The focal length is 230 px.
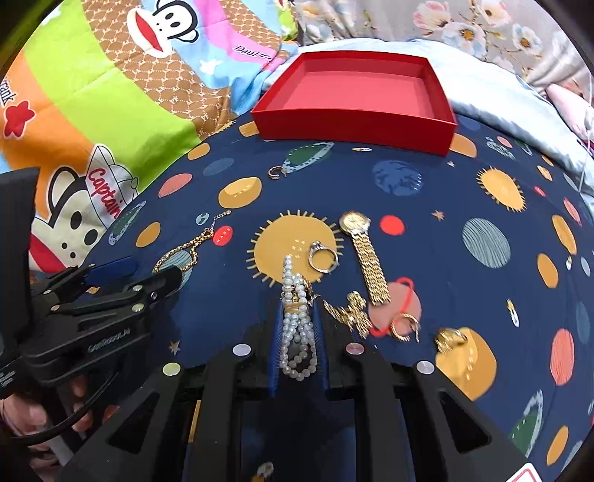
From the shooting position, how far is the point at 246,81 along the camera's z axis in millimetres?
371

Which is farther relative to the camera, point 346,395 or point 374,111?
point 374,111

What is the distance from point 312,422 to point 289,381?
0.03m

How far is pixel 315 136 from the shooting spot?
0.25m

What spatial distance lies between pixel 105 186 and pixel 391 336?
371 millimetres

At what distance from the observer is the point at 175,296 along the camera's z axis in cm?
16.1

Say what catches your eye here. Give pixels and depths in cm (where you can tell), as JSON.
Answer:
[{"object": "navy planet-print cloth", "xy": [426, 222], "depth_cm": 16.4}, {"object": "white pearl bracelet", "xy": [294, 296]}, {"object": "gold watch", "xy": [366, 259], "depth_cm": 15.3}, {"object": "empty red tray", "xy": [356, 88], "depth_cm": 30.3}, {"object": "silver ring", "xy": [323, 257]}, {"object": "gold brooch", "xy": [351, 313], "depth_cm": 13.5}]

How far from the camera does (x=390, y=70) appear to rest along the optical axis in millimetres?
306

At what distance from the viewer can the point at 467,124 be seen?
10.12 inches

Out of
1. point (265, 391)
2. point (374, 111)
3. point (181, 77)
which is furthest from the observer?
point (181, 77)

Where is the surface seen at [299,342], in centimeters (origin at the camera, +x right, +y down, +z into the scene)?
(0.1, 5.0, 11.7)

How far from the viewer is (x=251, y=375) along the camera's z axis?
69 mm

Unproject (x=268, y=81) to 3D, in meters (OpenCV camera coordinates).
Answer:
(-0.062, -0.356, 0.388)

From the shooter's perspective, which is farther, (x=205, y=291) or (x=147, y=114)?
(x=147, y=114)

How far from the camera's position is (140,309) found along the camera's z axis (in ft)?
0.31

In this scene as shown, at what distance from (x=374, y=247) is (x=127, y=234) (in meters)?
0.26

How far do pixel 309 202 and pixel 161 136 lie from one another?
0.872 ft

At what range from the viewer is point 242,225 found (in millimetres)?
193
